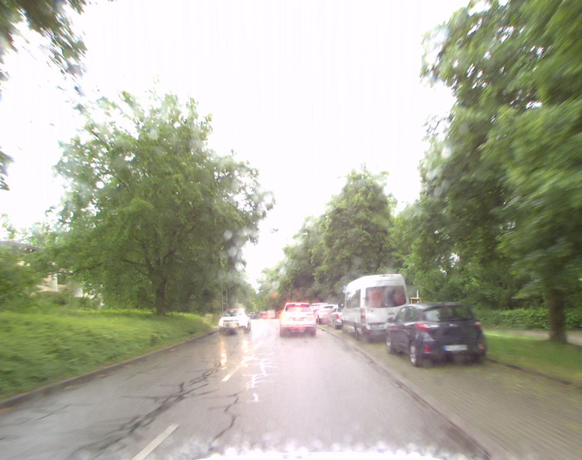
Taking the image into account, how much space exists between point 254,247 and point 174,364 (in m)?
12.0

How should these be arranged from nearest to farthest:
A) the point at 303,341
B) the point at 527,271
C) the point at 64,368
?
the point at 527,271 → the point at 64,368 → the point at 303,341

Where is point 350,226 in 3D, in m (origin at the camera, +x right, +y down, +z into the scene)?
(6.06, -0.19, 41.22)

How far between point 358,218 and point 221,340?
72.4 feet

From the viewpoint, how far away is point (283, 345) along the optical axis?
14812 millimetres

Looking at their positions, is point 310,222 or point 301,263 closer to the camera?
point 301,263

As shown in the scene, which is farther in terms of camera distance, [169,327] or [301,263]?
[301,263]

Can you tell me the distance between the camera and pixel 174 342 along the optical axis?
1694cm

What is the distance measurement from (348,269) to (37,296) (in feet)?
87.9

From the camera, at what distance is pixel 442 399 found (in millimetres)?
5739

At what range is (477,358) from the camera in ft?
28.8

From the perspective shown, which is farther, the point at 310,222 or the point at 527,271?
the point at 310,222

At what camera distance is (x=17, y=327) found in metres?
10.1

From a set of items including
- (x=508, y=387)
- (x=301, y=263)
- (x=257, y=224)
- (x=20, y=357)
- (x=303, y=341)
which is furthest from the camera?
(x=301, y=263)

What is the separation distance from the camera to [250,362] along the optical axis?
10.5 meters

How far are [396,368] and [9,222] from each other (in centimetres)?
8248

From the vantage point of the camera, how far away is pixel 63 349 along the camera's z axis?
9.48m

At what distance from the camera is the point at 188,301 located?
40.6 m

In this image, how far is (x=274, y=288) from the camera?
76.5 m

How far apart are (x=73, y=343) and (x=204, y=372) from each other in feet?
12.0

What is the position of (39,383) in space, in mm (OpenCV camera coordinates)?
(-5088, 3063, 7927)

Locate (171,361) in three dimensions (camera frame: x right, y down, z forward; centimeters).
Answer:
(-361, 393, 1180)

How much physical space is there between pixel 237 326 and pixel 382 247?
2084 cm
